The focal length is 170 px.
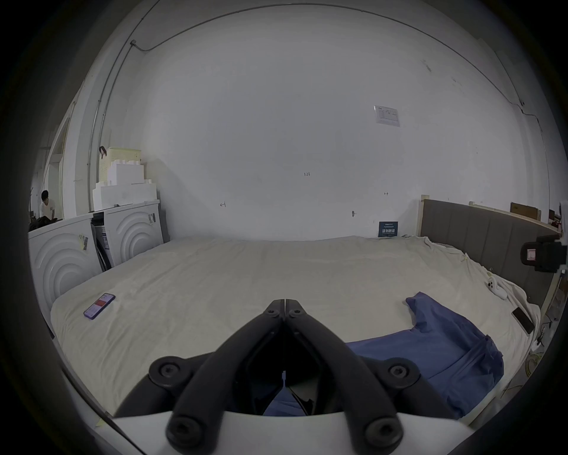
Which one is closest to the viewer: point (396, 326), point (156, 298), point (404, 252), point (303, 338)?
point (303, 338)

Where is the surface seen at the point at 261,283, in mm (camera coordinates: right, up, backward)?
(-84, -205, -597)

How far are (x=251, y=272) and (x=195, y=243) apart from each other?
0.618m

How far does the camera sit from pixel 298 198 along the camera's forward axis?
1.165 metres

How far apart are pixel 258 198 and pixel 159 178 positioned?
98.7 cm

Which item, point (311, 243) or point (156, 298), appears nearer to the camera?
point (156, 298)

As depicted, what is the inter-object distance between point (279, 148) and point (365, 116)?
2.316ft

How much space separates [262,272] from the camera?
2.246 feet

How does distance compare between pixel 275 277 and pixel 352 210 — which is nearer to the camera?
pixel 275 277

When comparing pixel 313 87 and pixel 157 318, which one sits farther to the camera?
pixel 313 87

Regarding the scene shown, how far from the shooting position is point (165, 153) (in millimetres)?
1171

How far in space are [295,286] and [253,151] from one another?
97.9cm

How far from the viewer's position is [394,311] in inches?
15.25

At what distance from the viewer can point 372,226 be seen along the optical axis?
115.7 cm

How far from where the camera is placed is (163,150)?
1166 mm

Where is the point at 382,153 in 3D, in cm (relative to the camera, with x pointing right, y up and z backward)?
(73.1, 55.4, -103.3)

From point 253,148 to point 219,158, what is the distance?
275 millimetres

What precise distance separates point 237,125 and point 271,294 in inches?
46.47

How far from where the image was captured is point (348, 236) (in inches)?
46.80

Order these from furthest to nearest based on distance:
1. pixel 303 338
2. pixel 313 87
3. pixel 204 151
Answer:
pixel 204 151
pixel 313 87
pixel 303 338

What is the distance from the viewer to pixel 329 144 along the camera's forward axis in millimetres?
1063

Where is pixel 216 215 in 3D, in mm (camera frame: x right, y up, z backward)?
(-540, 99, -1248)

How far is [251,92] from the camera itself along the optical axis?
100.9 centimetres
